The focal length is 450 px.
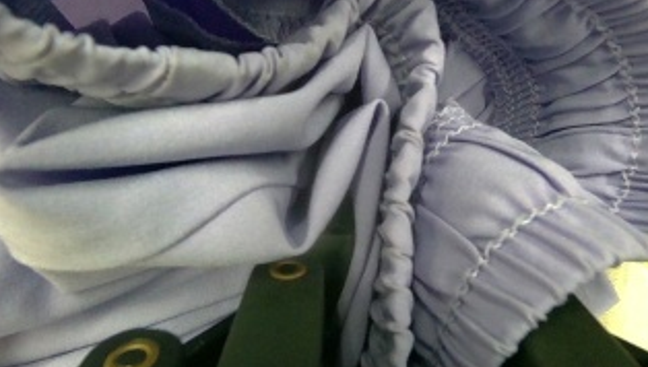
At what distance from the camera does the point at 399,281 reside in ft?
0.222

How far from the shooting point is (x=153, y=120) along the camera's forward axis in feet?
0.229

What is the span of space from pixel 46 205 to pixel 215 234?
0.085ft

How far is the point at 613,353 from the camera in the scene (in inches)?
2.12

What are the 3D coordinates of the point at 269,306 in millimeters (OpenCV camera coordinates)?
(-8, 17, 63)

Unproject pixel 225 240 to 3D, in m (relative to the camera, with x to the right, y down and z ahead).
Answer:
(-0.016, 0.009, 0.073)

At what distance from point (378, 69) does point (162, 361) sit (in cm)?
5.8

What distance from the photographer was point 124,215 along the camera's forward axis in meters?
0.071

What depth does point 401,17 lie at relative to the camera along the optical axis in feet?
0.260

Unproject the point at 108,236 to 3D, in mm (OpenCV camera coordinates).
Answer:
(-34, 8, 71)

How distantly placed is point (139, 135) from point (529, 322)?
0.062 metres

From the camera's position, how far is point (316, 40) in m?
0.076

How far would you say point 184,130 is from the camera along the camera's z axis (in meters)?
0.071

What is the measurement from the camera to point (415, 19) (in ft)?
0.258

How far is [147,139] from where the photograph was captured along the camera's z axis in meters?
0.070
